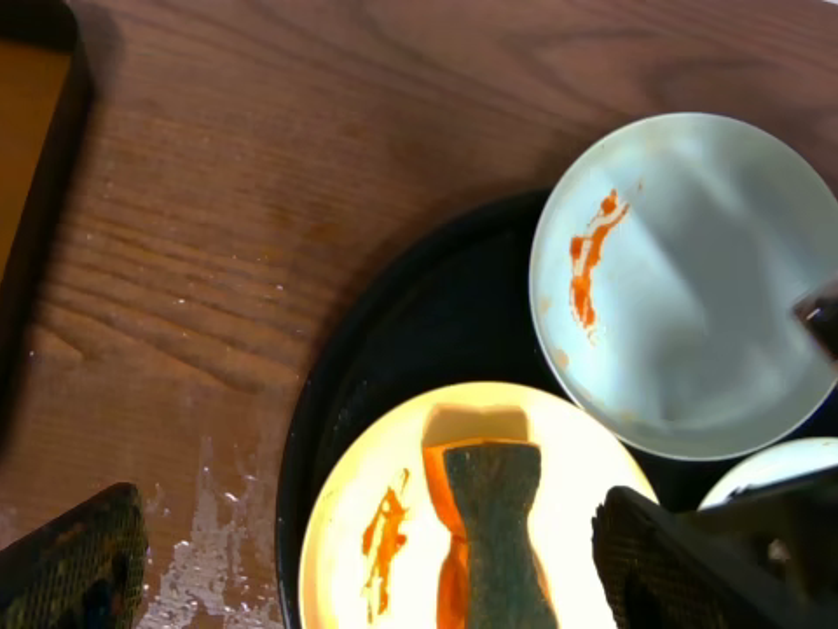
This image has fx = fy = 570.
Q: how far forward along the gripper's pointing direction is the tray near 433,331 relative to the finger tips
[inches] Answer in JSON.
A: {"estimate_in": 8.1}
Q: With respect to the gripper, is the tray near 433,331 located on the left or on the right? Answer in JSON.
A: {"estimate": "right"}
